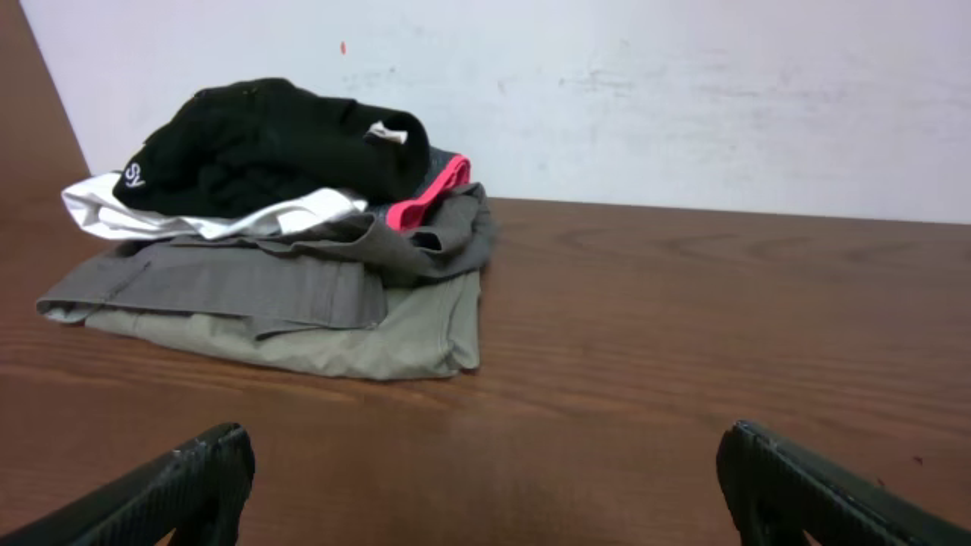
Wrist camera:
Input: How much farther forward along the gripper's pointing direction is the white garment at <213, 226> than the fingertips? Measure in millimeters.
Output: 265
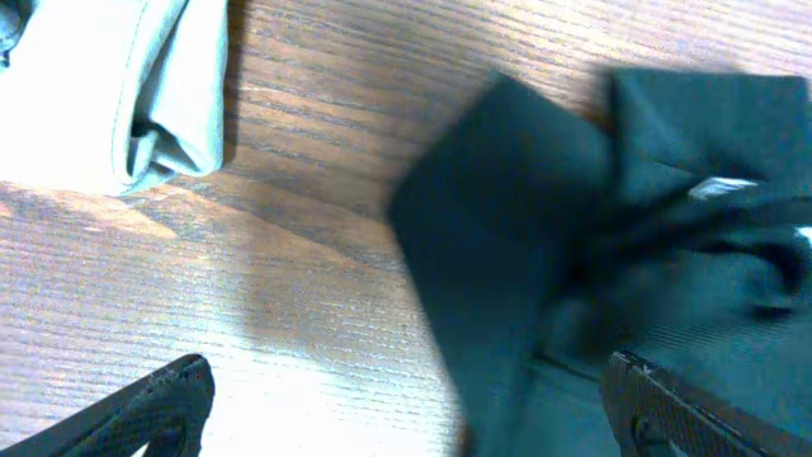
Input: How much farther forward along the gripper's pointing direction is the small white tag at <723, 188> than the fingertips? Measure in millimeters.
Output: 127
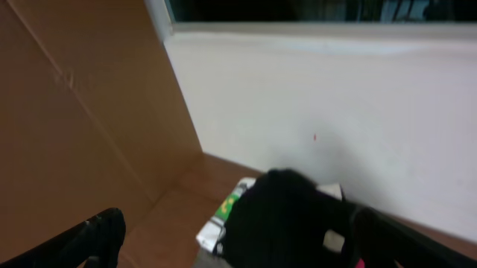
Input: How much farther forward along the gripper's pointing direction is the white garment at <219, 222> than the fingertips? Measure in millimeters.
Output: 275
